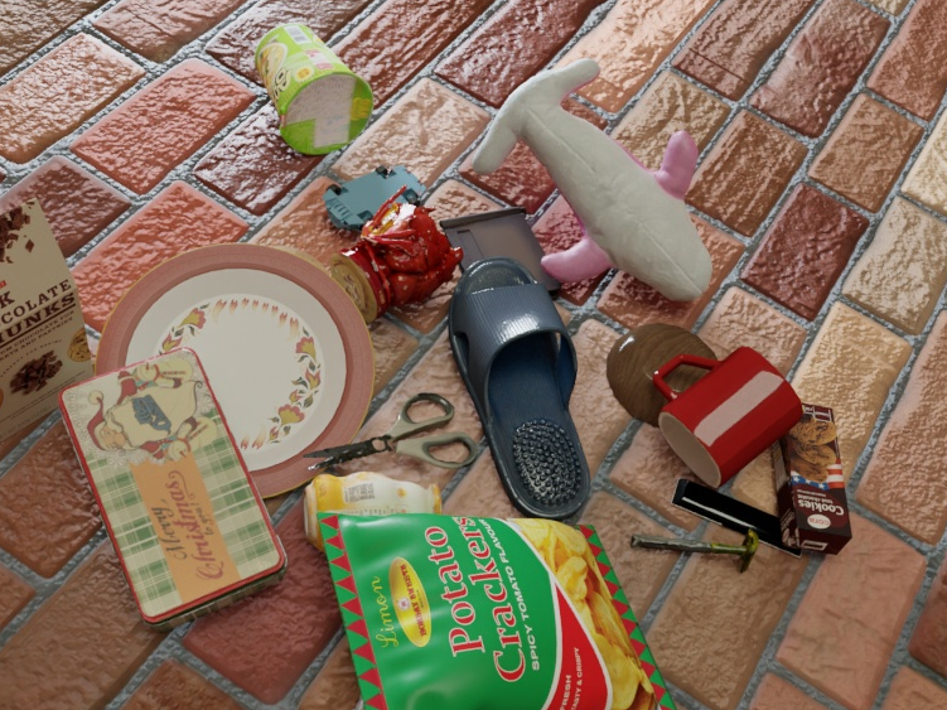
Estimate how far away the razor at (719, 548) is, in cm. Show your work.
Edge pixels: (631, 546), (759, 540)
Actual size parallel to the image plane ~ 11.0 cm
Size in pixels = sqrt((759 - 631)**2 + (546 - 540)**2) = 128 px
Focal length ~ 1160 px
Distance = focal length * actual size / size in pixels = 1160 * 11.0 / 128 = 99.7 cm
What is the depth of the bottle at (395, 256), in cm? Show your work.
Edge pixels: (350, 297), (438, 224)
Actual size parallel to the image plane ~ 10.4 cm
Size in pixels = sqrt((438 - 350)**2 + (297 - 224)**2) = 114 px
Distance = focal length * actual size / size in pixels = 1160 * 10.4 / 114 = 105.8 cm
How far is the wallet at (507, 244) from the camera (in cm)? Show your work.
Edge pixels: (441, 221), (559, 287)
Actual size parallel to the image plane ~ 13.3 cm
Size in pixels = sqrt((559 - 441)**2 + (287 - 221)**2) = 135 px
Distance = focal length * actual size / size in pixels = 1160 * 13.3 / 135 = 114.3 cm
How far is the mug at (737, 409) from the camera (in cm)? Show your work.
Edge pixels: (671, 449), (774, 366)
Actual size parallel to the image plane ~ 11.8 cm
Size in pixels = sqrt((774 - 671)**2 + (449 - 366)**2) = 132 px
Distance = focal length * actual size / size in pixels = 1160 * 11.8 / 132 = 103.7 cm
